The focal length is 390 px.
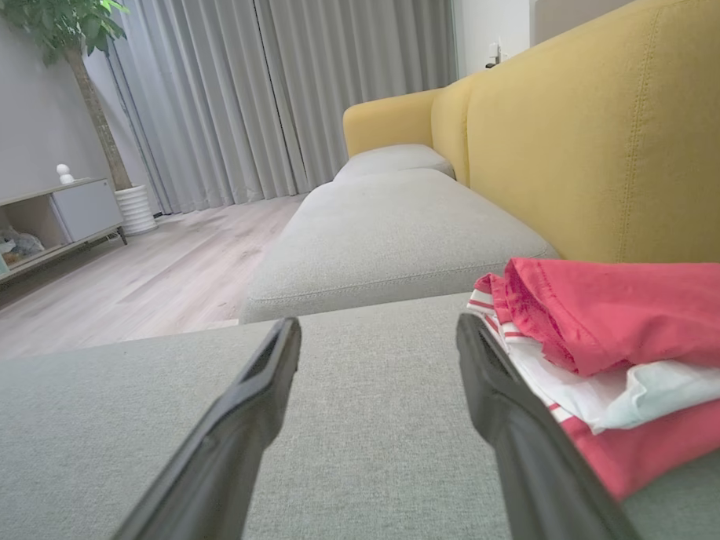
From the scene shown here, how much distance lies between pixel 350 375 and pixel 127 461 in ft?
0.54

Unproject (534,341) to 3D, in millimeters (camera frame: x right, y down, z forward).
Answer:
(115, 47, 248)

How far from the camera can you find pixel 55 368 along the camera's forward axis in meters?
0.43

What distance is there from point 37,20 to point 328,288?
327.8 cm

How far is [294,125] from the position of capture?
11.699ft

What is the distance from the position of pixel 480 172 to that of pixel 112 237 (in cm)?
302.2

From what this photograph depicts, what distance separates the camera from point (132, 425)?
29.5 cm

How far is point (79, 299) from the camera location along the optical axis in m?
1.89

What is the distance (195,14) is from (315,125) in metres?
1.28

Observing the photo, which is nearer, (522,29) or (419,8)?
(522,29)

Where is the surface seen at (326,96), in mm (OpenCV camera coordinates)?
(-292, -1508, 3474)

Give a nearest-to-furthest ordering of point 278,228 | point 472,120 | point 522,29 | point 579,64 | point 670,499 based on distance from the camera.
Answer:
1. point 670,499
2. point 579,64
3. point 472,120
4. point 522,29
5. point 278,228

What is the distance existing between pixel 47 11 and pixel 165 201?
1662mm

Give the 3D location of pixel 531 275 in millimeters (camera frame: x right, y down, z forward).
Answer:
(112, 3, 248)

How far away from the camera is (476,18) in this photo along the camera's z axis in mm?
2380

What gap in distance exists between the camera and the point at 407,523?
18.4 cm

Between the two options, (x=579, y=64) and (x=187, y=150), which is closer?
(x=579, y=64)

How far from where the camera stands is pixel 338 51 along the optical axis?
10.995ft

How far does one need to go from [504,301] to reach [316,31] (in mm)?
3658

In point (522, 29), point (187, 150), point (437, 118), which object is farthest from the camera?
point (187, 150)

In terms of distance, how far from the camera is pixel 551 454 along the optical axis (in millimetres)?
66

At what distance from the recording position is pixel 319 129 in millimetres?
3567

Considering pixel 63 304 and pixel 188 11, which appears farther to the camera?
pixel 188 11
